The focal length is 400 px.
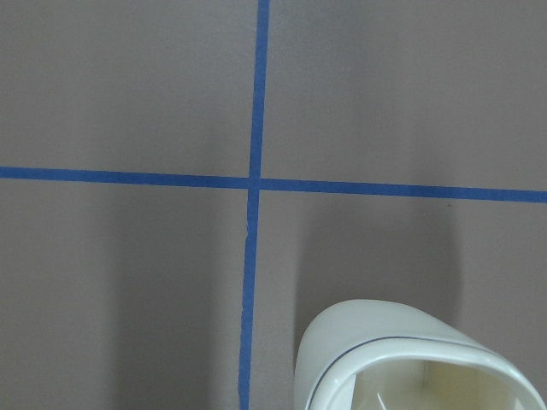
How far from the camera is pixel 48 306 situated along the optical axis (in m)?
0.343

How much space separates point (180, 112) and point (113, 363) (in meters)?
0.227

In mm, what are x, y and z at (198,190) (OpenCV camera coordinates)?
(-66, -12, 345)

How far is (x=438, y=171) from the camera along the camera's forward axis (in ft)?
1.137

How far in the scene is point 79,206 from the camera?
0.344 meters

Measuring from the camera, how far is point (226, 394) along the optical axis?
1.127 ft

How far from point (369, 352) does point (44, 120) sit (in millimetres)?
323

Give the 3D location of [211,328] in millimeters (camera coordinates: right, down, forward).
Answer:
(-55, 109, 344)

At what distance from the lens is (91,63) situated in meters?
0.345

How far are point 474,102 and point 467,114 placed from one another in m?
0.013

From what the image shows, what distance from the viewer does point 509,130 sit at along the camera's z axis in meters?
0.347

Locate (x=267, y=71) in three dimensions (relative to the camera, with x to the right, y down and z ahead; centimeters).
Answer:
(-0.6, -11.6, 34.6)

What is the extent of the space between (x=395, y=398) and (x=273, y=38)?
0.327 metres

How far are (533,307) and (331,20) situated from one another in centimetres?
30.8

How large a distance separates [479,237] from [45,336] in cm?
38.8

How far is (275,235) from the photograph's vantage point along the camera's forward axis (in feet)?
1.132

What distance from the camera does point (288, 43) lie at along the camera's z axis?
0.346 metres

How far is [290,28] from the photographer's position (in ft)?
1.137
